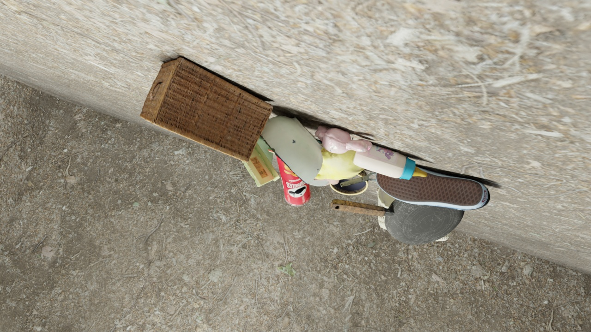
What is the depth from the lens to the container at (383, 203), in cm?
127.8
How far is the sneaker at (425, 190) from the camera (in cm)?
92.0
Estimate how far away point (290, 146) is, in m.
0.80
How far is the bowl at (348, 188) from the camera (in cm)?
125.2
